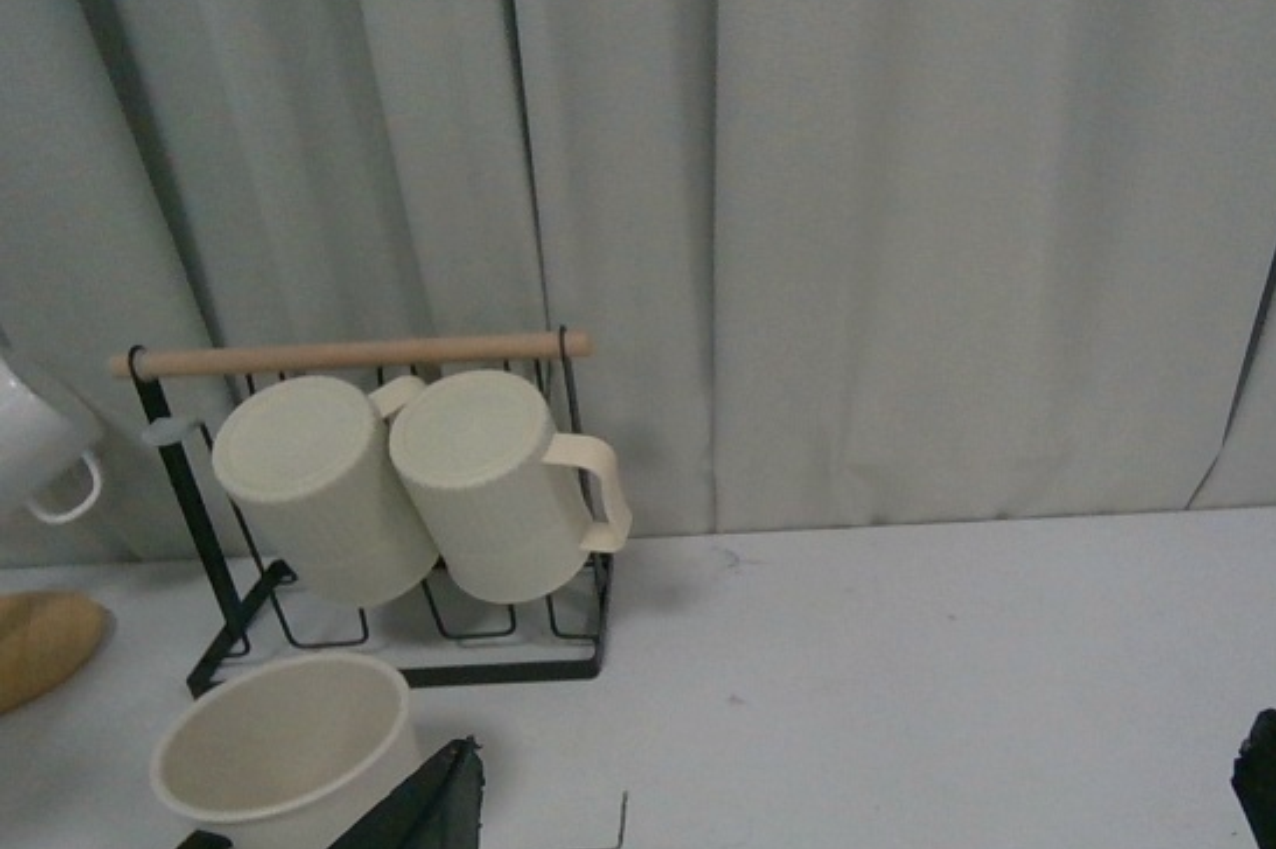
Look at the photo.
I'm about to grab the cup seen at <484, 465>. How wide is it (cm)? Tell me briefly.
Width-wise, the cup seen at <484, 465> comes in at 8.0cm.
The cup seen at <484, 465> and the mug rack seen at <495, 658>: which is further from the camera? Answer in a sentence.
Ranking the cup seen at <484, 465> and the mug rack seen at <495, 658> by depth, the farther comes out as the mug rack.
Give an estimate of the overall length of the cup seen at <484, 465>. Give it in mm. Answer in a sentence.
The physical length of the cup seen at <484, 465> comes to roughly 118mm.
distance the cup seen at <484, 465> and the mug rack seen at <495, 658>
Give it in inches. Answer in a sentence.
Measured in 3D, the distance from the cup seen at <484, 465> to the mug rack seen at <495, 658> is 6.1in.
